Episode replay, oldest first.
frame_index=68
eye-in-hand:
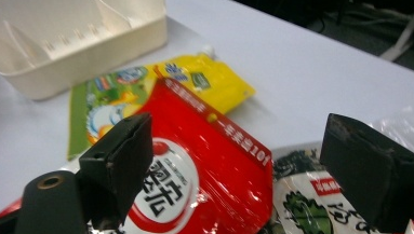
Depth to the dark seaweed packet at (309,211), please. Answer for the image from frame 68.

15.6 centimeters.

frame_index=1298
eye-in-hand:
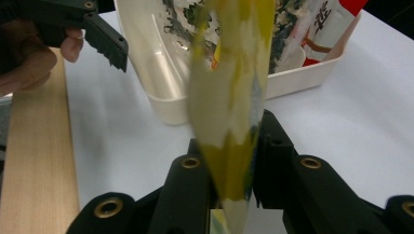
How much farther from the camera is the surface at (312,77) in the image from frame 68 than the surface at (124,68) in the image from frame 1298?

13.3 centimeters.

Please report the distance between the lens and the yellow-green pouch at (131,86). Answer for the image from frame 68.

28.4 centimeters.

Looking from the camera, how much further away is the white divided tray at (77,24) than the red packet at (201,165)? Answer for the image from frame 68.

22.7 centimeters.

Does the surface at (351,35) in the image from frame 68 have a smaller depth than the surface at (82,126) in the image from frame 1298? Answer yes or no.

No.

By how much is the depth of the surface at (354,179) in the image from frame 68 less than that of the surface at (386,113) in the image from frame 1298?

18.8 centimeters.

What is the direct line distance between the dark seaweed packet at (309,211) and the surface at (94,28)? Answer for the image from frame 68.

43.3 centimeters.

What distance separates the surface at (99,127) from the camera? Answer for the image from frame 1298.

25.4 centimeters.

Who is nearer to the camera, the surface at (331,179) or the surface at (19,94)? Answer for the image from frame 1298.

The surface at (331,179).

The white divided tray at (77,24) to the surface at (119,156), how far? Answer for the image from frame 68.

41.6 centimeters.

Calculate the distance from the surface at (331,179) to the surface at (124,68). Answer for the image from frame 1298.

15.8 centimeters.

